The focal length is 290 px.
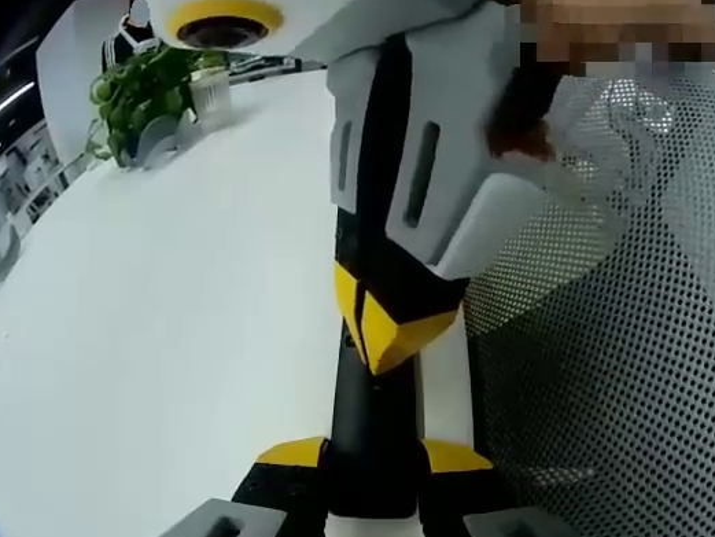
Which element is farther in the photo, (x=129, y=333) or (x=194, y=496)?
(x=129, y=333)

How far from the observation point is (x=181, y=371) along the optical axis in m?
0.151

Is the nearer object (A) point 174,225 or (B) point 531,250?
(B) point 531,250

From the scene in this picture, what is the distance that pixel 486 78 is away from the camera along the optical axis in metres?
0.041

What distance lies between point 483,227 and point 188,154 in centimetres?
53.6

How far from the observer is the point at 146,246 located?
0.809 ft

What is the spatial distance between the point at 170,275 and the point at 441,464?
24.0 cm

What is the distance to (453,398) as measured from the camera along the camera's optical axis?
131mm

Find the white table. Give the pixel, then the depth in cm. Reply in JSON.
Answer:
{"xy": [168, 355], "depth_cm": 15.9}

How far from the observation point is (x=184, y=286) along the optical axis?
202 millimetres

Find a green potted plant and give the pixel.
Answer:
(148, 91)

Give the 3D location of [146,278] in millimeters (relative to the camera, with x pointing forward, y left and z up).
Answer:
(213, 193, -4)

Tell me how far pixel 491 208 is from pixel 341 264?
0.234 ft

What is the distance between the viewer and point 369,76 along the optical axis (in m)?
0.075

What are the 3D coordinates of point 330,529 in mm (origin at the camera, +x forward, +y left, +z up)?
(90, 15, -115)

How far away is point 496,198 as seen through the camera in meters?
0.052

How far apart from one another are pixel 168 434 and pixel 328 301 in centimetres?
13.4

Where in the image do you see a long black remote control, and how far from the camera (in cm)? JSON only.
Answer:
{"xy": [373, 416], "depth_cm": 10.6}

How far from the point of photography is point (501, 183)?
50 millimetres

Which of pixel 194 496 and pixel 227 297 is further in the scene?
pixel 227 297
